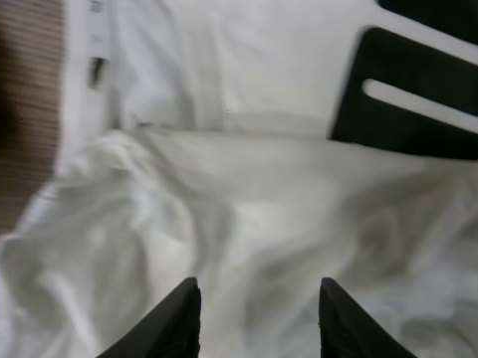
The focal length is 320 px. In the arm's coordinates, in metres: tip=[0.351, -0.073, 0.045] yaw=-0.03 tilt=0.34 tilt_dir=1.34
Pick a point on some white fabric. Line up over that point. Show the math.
White fabric: at (471, 249)
Spot straight below the gripper: (251, 236)
Offset right in the image ≈ 0.103 m
Offset up in the image ≈ -0.005 m
Image right, in the arm's axes = (cos(yaw), sin(yaw)) = (cos(-0.03), sin(-0.03)) = (1.000, -0.030)
Image up, in the arm's axes = (-sin(yaw), cos(yaw)) = (0.030, 1.000)
Move = offset right * image right + offset up * image up = 0.103 * (1.000, -0.030) + (-0.005) * (0.030, 1.000) = (0.103, -0.008) m
New position = tip + move = (0.351, -0.073) + (0.103, -0.008) = (0.454, -0.081) m
Distance to move = sqrt(0.103^2 + (-0.008)^2) = 0.103 m
Lined up already (within 0.02 m)? 0.103 >= 0.02, so no
